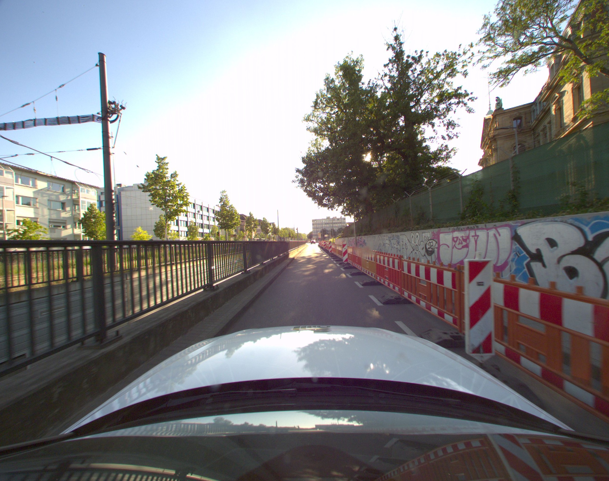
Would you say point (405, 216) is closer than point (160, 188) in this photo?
No

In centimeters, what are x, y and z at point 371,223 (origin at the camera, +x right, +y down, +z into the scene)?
(677, -165, 2476)

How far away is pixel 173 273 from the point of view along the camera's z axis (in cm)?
350

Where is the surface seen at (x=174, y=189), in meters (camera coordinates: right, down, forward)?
(-7.90, -2.89, 13.40)

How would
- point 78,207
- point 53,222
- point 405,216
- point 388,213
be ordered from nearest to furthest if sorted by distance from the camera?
point 405,216 < point 388,213 < point 53,222 < point 78,207

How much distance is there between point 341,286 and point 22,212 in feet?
163

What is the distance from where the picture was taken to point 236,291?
5.69 m

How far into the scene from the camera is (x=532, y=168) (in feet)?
21.4

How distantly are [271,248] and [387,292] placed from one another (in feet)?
22.9

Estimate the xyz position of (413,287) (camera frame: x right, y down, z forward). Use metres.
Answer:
(2.23, 1.01, 4.85)

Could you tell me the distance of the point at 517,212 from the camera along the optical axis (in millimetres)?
5899

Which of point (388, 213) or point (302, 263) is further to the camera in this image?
point (388, 213)

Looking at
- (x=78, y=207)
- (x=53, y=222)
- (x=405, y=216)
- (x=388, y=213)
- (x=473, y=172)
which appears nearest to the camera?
(x=473, y=172)

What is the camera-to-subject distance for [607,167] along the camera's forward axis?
16.1ft

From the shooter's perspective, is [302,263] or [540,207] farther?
[302,263]

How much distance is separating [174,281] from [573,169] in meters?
8.99

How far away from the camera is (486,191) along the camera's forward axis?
824 centimetres

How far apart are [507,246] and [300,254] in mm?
20938

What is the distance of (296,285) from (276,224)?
4719 centimetres

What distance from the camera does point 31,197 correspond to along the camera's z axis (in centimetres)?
3395

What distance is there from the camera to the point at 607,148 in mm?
4845

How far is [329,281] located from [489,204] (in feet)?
20.8

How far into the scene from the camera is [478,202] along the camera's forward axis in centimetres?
872
